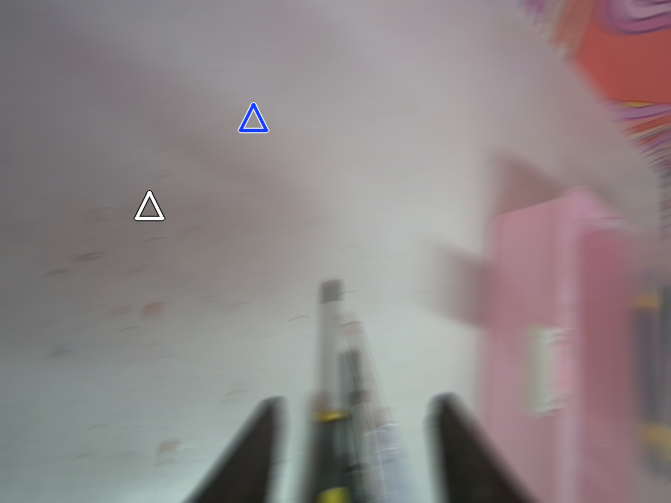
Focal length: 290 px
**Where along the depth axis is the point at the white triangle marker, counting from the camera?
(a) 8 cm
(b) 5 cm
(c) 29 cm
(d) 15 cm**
(d)

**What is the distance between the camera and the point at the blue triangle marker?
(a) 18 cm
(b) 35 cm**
(a)

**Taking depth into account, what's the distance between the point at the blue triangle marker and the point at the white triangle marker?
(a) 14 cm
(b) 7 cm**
(b)

